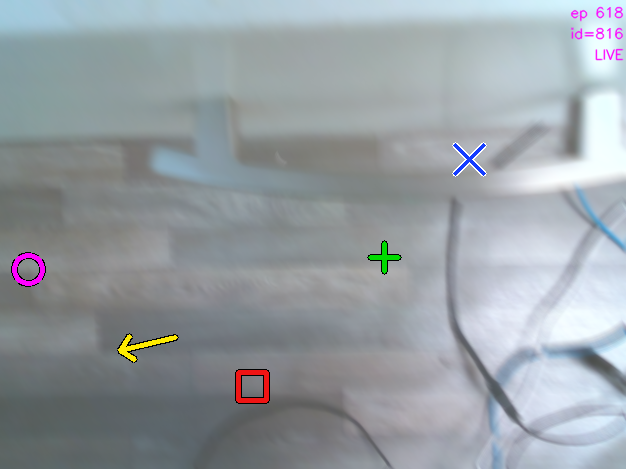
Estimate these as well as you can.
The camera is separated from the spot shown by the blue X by 90.7 cm.
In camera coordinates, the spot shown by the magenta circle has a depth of 93.2 cm.
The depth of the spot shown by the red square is 92.8 cm.
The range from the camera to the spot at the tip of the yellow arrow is 93.3 cm.
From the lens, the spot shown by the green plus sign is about 91.4 cm away.
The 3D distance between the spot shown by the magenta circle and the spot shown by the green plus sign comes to 55.4 cm.
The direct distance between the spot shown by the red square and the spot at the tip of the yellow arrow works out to 21.4 cm.
